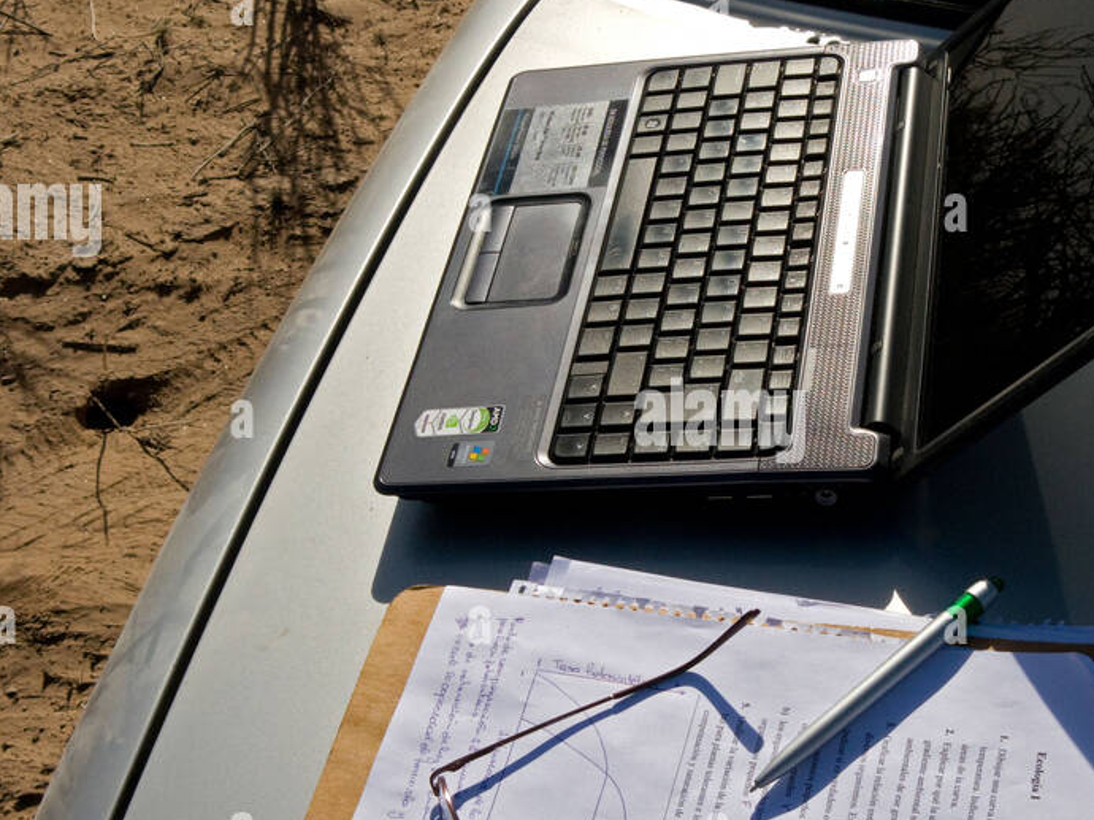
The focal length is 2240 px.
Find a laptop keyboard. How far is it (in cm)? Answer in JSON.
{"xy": [704, 268], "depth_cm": 91.0}
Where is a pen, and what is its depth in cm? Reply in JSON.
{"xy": [882, 679], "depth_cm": 79.8}
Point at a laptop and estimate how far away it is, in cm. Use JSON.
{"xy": [868, 218], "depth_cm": 90.9}
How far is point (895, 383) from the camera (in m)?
0.85
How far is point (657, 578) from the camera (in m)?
0.84
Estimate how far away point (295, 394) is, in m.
0.91
